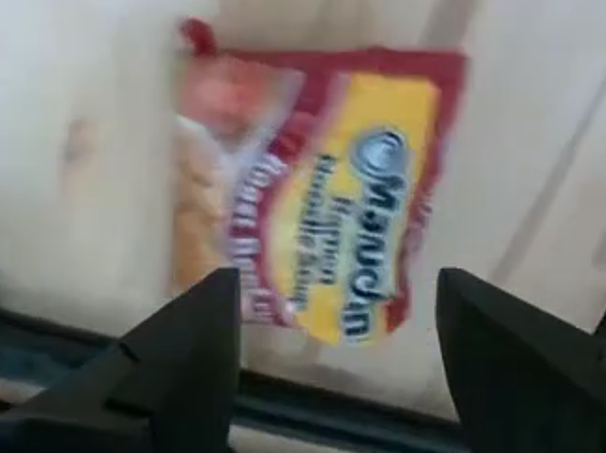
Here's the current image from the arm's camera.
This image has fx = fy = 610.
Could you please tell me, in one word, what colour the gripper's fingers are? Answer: Black
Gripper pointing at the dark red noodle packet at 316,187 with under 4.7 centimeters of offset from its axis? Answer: Yes
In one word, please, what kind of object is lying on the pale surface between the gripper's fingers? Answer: Packet
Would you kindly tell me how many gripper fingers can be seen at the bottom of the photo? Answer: There are two gripper fingers visible.
